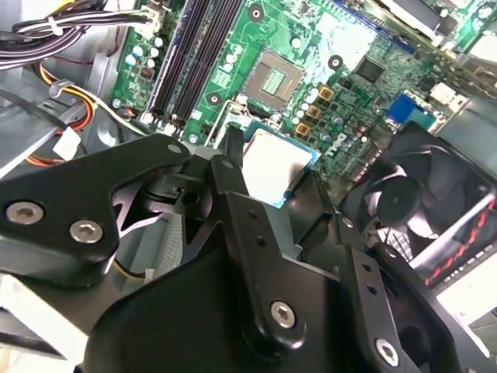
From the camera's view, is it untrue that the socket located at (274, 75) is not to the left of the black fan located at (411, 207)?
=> yes
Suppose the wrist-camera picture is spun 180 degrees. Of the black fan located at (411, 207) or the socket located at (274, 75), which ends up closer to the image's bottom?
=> the socket
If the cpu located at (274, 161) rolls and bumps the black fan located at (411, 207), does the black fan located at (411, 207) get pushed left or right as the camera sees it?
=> right
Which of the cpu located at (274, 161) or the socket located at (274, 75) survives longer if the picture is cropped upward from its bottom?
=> the socket
